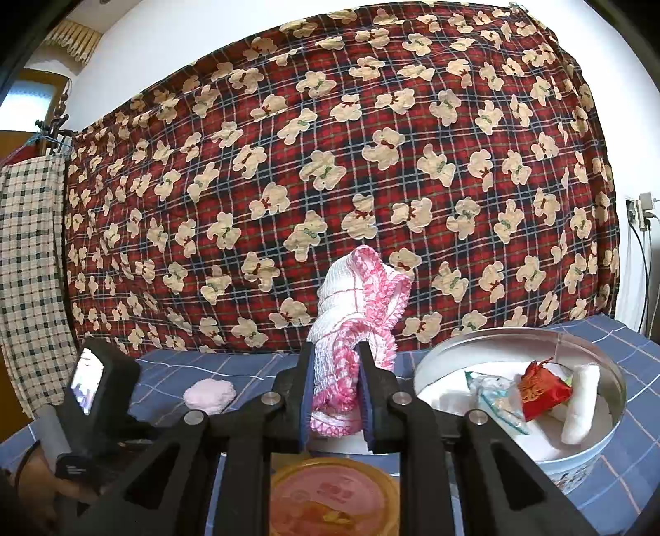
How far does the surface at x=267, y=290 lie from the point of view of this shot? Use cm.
Roughly 45.1 cm from the viewpoint.

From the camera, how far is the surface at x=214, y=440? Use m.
Depth: 0.063 m.

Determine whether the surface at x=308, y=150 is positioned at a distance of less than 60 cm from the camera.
Yes

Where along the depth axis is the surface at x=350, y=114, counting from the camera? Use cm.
Maybe 37.2 cm.

